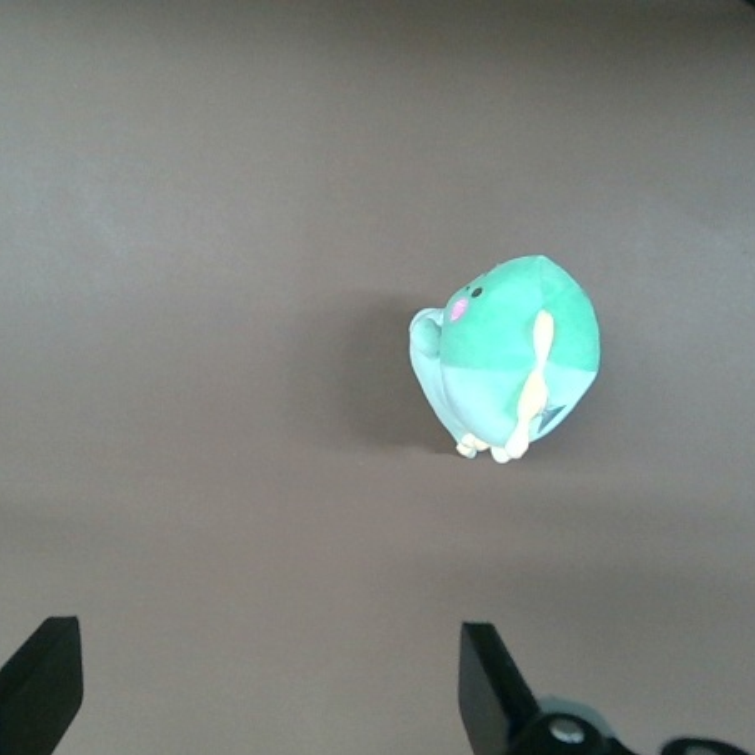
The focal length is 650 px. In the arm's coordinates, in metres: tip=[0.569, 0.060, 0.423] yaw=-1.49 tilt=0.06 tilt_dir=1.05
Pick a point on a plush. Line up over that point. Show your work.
Plush: pixel (505, 359)
Going straight down, the gripper lands at: (326, 429)
Gap right in the image ≈ 0.118 m
Gap up in the image ≈ 0.066 m
Image right, in the arm's axes = (cos(yaw), sin(yaw)) = (cos(-1.49), sin(-1.49)) = (0.081, -0.997)
Image up, in the arm's axes = (-sin(yaw), cos(yaw)) = (0.997, 0.081)
Move = gap right × image right + gap up × image up = 0.118 × (0.081, -0.997) + 0.066 × (0.997, 0.081) = (0.075, -0.112) m
Target = tip + move = (0.569, 0.060) + (0.075, -0.112) = (0.644, -0.052) m
Length of the move = √(0.075² + (-0.112)²) = 0.135 m
Lined up before the move (within 0.02 m)? 0.135 ≥ 0.02, so no
